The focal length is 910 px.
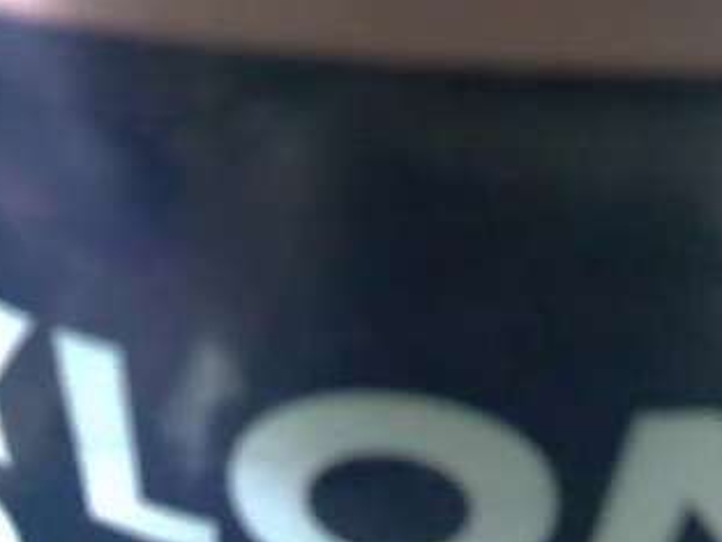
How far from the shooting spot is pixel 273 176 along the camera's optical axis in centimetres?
4.0

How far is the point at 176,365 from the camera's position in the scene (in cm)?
4.4

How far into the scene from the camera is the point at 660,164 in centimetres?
3.9

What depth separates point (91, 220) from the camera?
0.137 ft

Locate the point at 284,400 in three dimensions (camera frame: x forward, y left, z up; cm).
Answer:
(4.4, 0.4, -0.6)

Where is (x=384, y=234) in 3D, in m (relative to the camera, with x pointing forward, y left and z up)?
(0.041, -0.001, 0.002)

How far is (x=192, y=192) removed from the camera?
4.0cm

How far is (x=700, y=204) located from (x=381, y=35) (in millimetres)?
15

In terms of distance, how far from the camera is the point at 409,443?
0.045 metres

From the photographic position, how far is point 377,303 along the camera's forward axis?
0.042m

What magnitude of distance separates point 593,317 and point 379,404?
0.011 meters

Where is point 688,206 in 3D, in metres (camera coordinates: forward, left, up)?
(0.040, -0.014, 0.003)

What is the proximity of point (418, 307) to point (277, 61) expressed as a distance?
0.013 metres

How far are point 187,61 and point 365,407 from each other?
1.8cm

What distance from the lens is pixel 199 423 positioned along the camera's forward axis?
46 millimetres

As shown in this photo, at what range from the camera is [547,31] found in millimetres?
37
